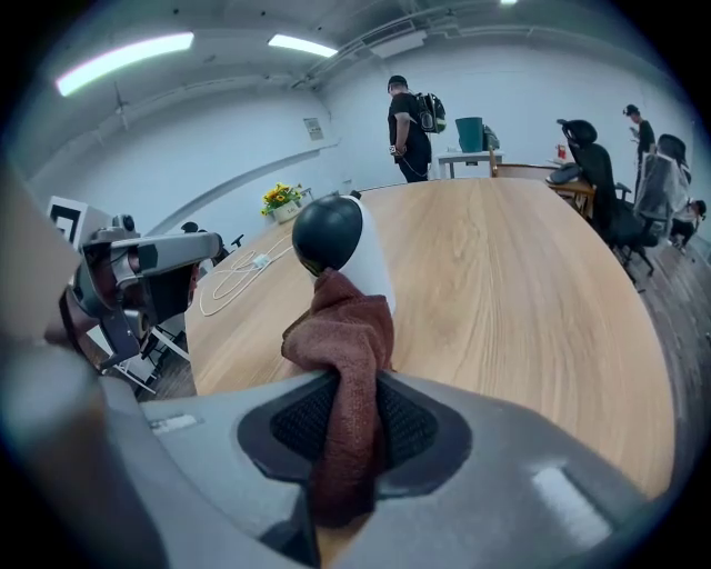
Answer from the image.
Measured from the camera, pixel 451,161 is 111.9 cm away.
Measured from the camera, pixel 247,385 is 14.4 cm away.
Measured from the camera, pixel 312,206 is 10.6 cm away.
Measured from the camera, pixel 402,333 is 13.9 cm away.
